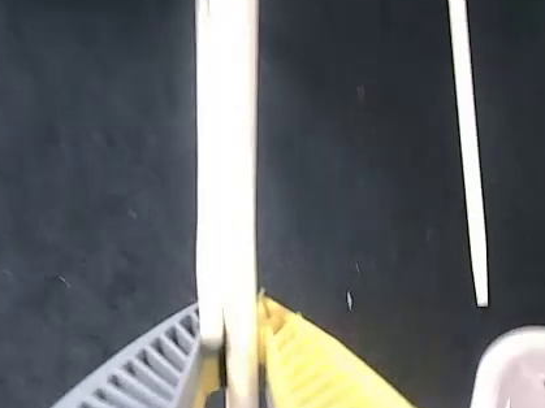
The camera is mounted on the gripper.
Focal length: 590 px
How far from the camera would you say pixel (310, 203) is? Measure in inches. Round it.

10

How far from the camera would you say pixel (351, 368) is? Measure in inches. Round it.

4

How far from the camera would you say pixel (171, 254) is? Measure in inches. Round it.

10

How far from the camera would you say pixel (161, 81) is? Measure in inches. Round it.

10

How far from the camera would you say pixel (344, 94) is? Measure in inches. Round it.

10

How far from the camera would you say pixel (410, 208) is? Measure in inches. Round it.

9

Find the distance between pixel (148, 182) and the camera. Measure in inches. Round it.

10

